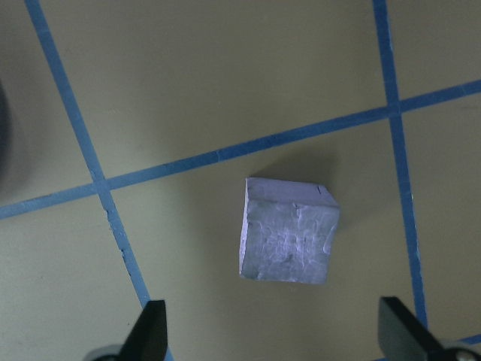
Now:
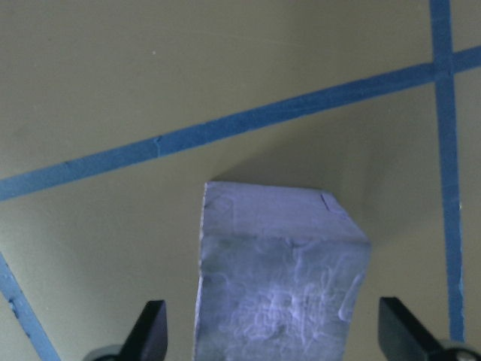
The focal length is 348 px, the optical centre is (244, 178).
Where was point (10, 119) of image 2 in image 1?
[135, 138]
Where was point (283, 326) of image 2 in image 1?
[291, 255]
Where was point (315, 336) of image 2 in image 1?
[309, 262]
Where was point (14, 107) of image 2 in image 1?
[138, 132]
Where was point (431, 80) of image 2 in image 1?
[386, 117]
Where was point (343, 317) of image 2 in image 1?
[325, 251]
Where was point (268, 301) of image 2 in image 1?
[283, 239]
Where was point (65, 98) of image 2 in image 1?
[167, 127]
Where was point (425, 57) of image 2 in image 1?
[381, 103]
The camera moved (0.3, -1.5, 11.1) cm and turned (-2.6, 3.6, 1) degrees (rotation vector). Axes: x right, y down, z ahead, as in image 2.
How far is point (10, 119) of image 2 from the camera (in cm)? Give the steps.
In image 1: (135, 138)
Lens distortion: small
Without the rotation = (135, 138) rotated by (2.6, -3.6, -1) degrees = (109, 123)
Parallax in x = 109 - 10 = 99 px
Pixels from centre = 109 - 244 = -135 px
Depth = (focal length * move right - pixels from centre * move ahead) / parallax = (348 * 0.3 - (-135) * 11.1) / 99 = (104.4 - (-1498.5)) / 99 = 1602.9 / 99 = 16.2 cm
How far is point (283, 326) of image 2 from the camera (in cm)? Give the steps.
In image 1: (291, 255)
Lens distortion: small
Without the rotation = (291, 255) rotated by (2.6, -3.6, -1) degrees = (270, 238)
Parallax in y = 238 - 326 = -88 px
Pixels from centre = 238 - 178 = 60 px
Depth = (focal length * move down - pixels from centre * move ahead) / parallax = (348 * (-1.5) - 60 * 11.1) / (-88) = (-522 - 666) / (-88) = -1188 / (-88) = 13.5 cm
